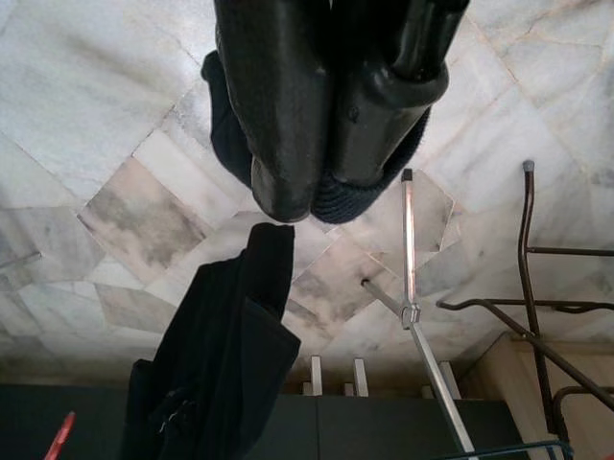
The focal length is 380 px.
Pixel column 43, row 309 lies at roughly 1.37 m from the camera.
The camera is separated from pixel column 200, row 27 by 0.76 m.
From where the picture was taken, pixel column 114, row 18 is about 0.75 m away.
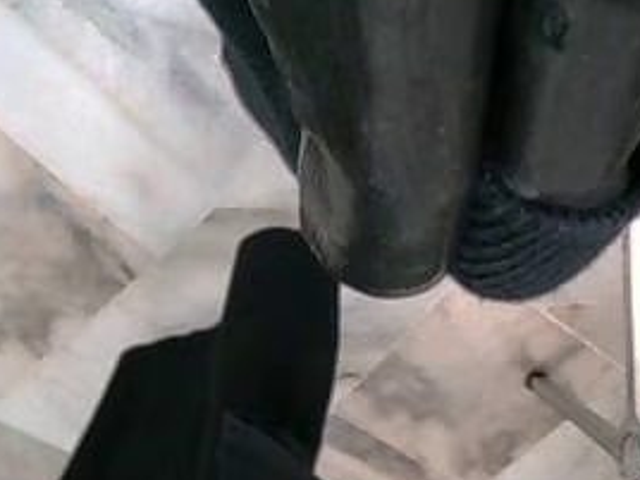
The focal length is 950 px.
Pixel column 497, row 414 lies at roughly 1.34 m from the camera.
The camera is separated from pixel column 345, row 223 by 0.09 m.
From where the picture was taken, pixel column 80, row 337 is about 1.24 m away.
